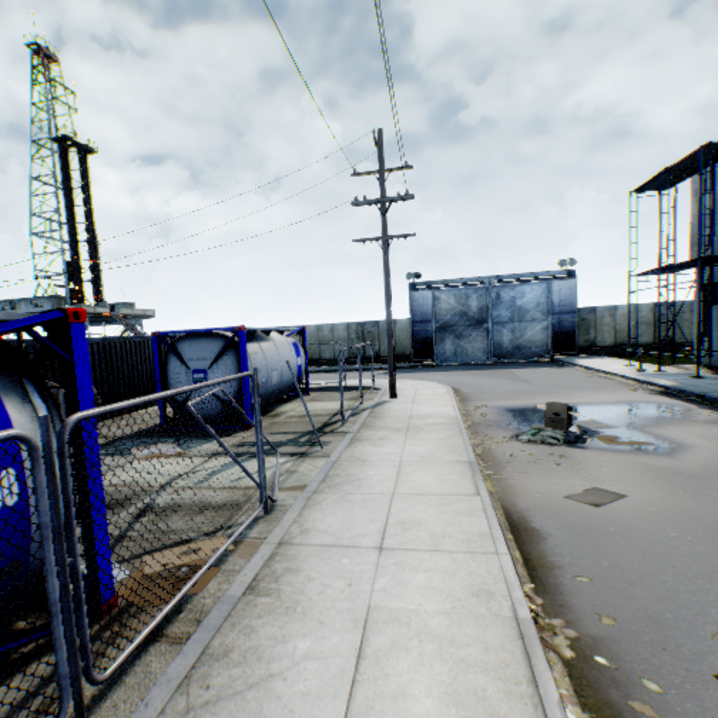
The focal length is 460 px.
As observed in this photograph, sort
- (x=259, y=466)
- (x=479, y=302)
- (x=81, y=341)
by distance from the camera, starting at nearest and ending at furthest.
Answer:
(x=81, y=341), (x=259, y=466), (x=479, y=302)

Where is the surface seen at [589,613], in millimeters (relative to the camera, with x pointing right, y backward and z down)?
(2216, -4497, 2480)

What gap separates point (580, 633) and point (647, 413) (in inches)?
449

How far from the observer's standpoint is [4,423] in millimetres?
3414

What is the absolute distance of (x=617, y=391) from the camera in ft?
59.6

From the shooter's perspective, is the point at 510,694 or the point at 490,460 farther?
the point at 490,460

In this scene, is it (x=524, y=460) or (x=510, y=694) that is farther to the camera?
(x=524, y=460)

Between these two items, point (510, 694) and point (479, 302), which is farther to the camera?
point (479, 302)

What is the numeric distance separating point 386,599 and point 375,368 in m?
28.7

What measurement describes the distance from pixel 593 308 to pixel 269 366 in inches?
1073

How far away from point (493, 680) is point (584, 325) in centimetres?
3435

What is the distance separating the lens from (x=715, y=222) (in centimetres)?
2245

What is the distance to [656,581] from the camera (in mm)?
5022

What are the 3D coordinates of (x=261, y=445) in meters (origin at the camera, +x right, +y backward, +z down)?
(-1.46, -6.60, 1.29)

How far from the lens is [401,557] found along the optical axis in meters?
5.27

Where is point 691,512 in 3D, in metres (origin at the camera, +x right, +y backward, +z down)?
(4.73, -6.80, 2.21)

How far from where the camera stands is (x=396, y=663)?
357 centimetres

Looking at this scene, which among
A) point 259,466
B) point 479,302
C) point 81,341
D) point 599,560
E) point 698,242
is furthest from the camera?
point 479,302

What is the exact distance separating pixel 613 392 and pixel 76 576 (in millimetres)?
18791

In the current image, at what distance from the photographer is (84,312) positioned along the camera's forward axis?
13.8 feet

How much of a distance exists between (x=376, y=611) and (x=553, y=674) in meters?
1.50

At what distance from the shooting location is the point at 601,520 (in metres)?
6.59

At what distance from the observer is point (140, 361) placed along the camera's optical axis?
18.1m
